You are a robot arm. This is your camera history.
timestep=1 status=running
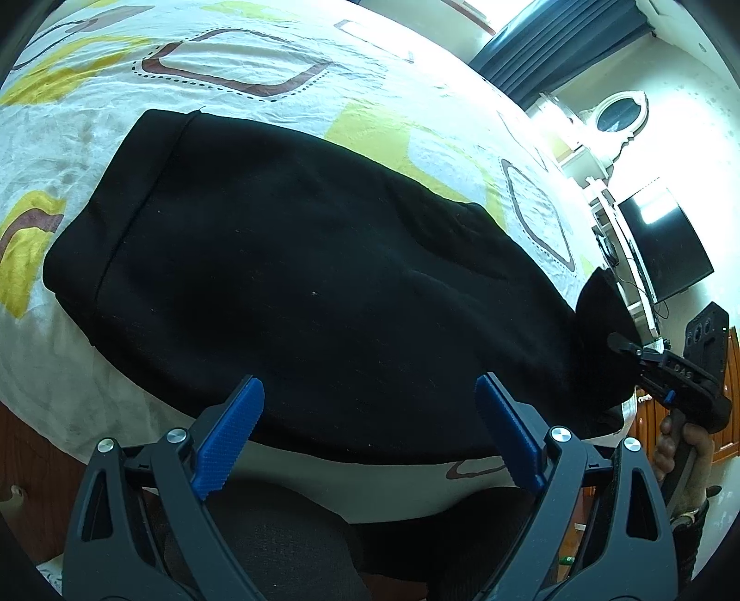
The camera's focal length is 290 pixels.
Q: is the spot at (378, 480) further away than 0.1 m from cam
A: Yes.
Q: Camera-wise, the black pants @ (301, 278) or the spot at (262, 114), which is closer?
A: the black pants @ (301, 278)
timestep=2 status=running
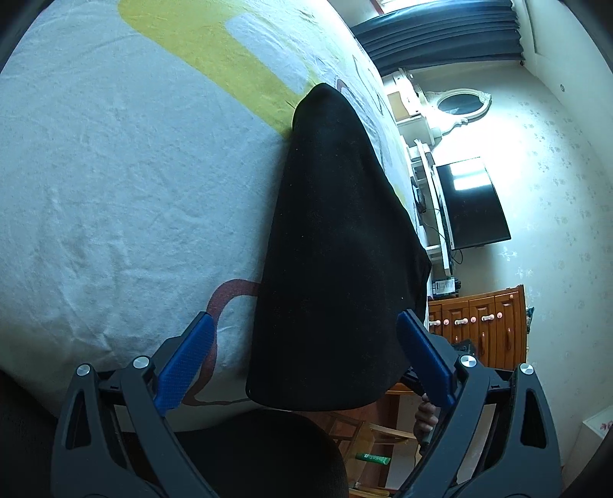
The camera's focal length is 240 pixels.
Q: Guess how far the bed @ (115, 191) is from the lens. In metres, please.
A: 0.074 m from the camera.
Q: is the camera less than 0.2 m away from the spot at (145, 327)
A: Yes.
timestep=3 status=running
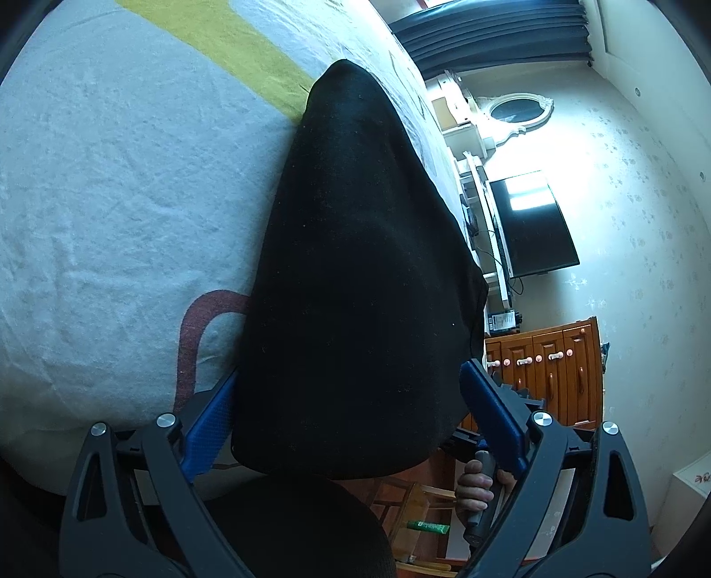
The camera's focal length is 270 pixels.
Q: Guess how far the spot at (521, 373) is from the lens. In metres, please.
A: That's 1.251 m.
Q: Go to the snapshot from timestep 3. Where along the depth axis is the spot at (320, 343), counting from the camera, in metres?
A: I'd estimate 0.103 m.
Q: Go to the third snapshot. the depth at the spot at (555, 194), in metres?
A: It's about 1.717 m away.
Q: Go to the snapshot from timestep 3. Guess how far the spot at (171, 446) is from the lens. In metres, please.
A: Maybe 0.055 m.
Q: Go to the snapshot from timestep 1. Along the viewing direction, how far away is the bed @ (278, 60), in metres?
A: 0.259 m, roughly.
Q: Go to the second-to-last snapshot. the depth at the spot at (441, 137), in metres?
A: It's 2.102 m away.
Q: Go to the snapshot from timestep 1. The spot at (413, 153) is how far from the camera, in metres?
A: The spot at (413, 153) sits about 0.293 m away.
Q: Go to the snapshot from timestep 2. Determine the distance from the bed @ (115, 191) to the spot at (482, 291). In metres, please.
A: Estimated: 2.099 m.
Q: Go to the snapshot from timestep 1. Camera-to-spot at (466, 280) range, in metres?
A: I'd say 0.226 m.
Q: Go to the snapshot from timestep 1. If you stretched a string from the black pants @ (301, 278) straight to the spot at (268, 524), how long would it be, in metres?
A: That's roughly 0.130 m.
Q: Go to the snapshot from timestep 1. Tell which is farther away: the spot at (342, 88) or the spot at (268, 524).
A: The spot at (342, 88) is more distant.
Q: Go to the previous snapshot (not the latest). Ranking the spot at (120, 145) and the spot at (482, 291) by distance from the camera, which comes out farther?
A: My answer is the spot at (482, 291).
